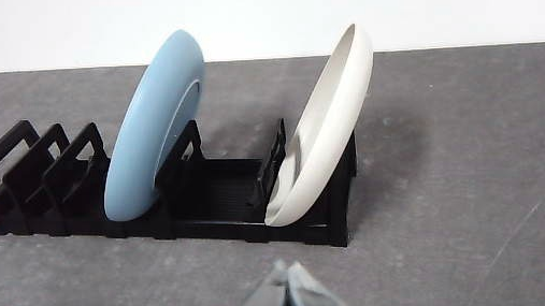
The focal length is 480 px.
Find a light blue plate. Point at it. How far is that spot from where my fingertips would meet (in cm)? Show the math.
Where the fingertips would meet: pixel (287, 278), depth ≈ 13.4 cm
Light blue plate: pixel (166, 98), depth ≈ 40.4 cm
Ahead = object depth - fingertip depth = 40.4 - 13.4 = 27.0 cm
Right of the fingertips ≈ -10.1 cm
Down from the fingertips ≈ -9.9 cm
Total distance = sqrt(ahead^2 + right^2 + down^2) = sqrt(27.0^2 + (-10.1)^2 + (-9.9)^2) = 30.5 cm
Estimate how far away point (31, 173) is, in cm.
53.5
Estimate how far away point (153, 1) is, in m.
0.790
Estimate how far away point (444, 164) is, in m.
0.530
